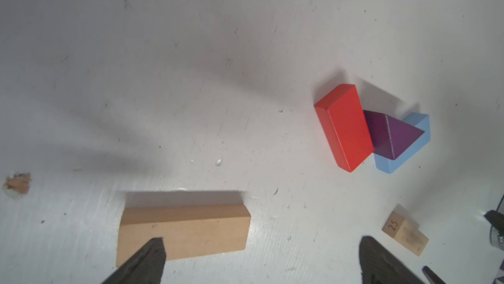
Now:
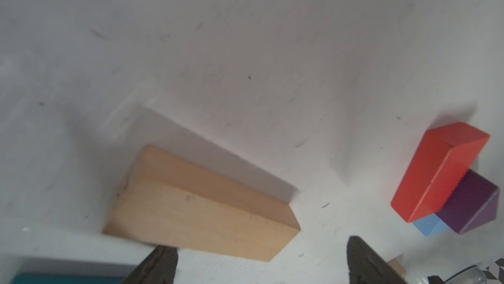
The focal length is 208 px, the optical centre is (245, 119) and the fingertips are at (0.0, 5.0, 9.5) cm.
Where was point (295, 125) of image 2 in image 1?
[206, 154]
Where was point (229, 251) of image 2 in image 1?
[206, 251]
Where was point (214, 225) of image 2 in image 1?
[181, 237]
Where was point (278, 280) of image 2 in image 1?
[286, 267]
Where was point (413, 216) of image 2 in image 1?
[350, 165]
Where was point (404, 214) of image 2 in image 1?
[346, 167]
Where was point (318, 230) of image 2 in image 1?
[287, 211]
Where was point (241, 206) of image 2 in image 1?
[193, 218]
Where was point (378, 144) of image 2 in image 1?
[281, 133]
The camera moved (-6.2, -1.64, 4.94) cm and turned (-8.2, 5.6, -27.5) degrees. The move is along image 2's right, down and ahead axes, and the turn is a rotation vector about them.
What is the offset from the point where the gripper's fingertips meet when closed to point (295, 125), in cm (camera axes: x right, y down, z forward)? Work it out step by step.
Match in image 1: (206, 154)
Lens distortion: small
With the camera's turn undone = (206, 154) rotated by (8.2, -5.6, 27.5) degrees = (181, 98)
Parallax in x = 181 - 295 = -114 px
Pixels from centre = 181 - 245 = -64 px
Depth = (focal length · move right - pixels from centre · move ahead) / parallax = (208 · (-6.2) - (-64) · 4.94) / (-114) = (-1289.6 - (-316.16)) / (-114) = -973.44 / (-114) = 8.5 cm
Right of the camera = (x - centre x) · depth / focal length = (295 - 245) · 8.5 / 208 = 2.0 cm
Down from the camera = (y - centre y) · depth / focal length = (125 - 119) · 8.5 / 208 = 0.2 cm
Offset = (right, down, depth) - fingertips = (2.0, 0.2, 8.5) - (0.0, 5.0, 9.5) = (2.0, -4.8, -1.0) cm
If I closed now, would that point be between the fingertips? no
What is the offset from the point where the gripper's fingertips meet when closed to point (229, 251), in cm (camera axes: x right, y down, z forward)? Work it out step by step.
Match in image 1: (206, 251)
Lens distortion: small
With the camera's turn undone = (206, 251) rotated by (8.2, -5.6, 27.5) degrees = (140, 182)
Parallax in x = 140 - 229 = -89 px
Pixels from centre = 140 - 245 = -105 px
Depth = (focal length · move right - pixels from centre · move ahead) / parallax = (208 · (-6.2) - (-105) · 4.94) / (-89) = (-1289.6 - (-518.7)) / (-89) = -770.9 / (-89) = 8.7 cm
Right of the camera ≈ -0.7 cm
Down from the camera ≈ 5.1 cm
Offset = (right, down, depth) - fingertips = (-0.7, 5.1, 8.7) - (0.0, 5.0, 9.5) = (-0.7, 0.1, -0.8) cm
If I closed now, would that point be between the fingertips? yes
